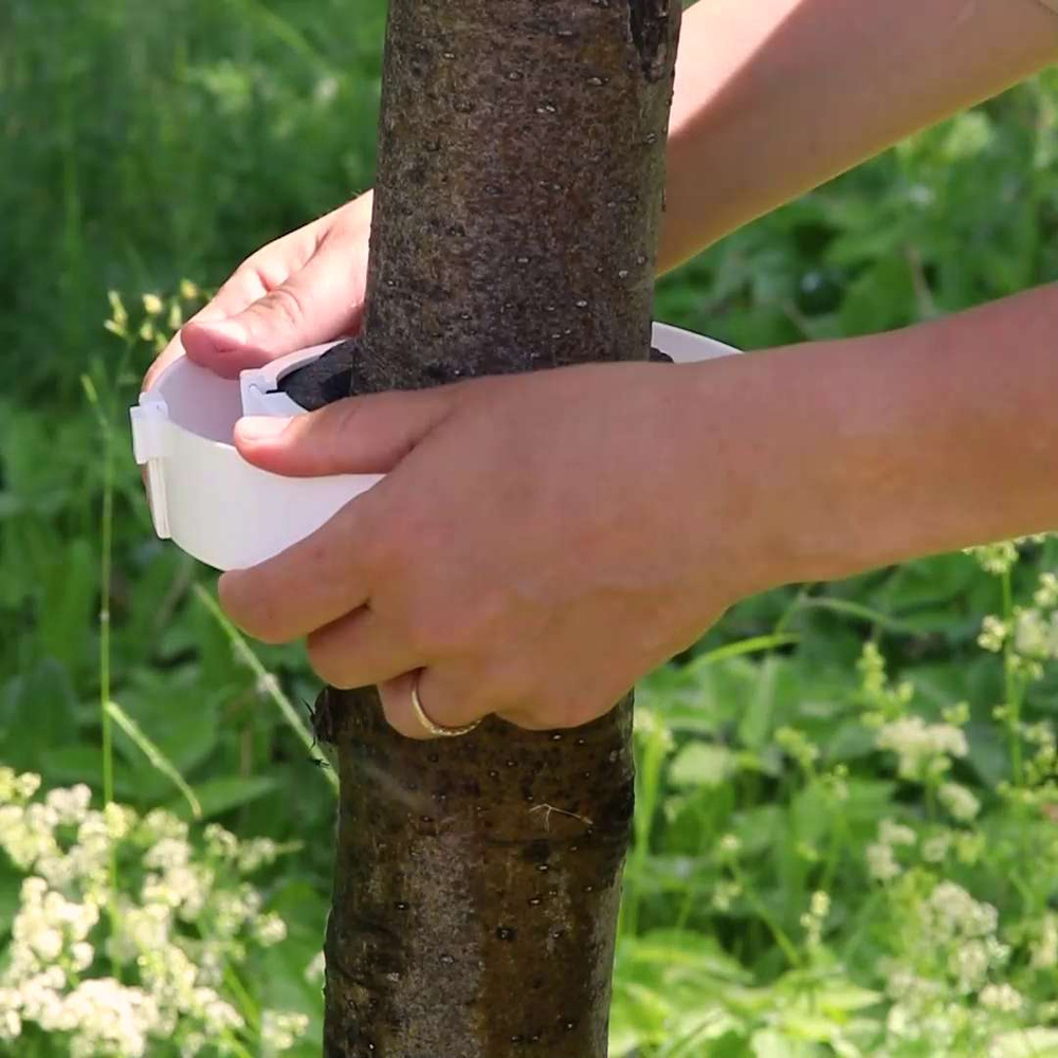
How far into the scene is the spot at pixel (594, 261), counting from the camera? 79.5 centimetres.
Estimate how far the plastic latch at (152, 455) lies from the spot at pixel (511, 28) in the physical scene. Roughly 14.8 centimetres in a straight line.
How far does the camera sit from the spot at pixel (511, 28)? Maybe 77.2 centimetres.
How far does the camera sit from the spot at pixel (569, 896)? It's about 84.4 centimetres away.
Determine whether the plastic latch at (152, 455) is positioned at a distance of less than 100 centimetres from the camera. Yes.
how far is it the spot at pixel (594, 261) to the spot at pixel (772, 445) The distance is about 9.3 centimetres.
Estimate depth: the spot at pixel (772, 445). Its depth is about 73.1 centimetres.
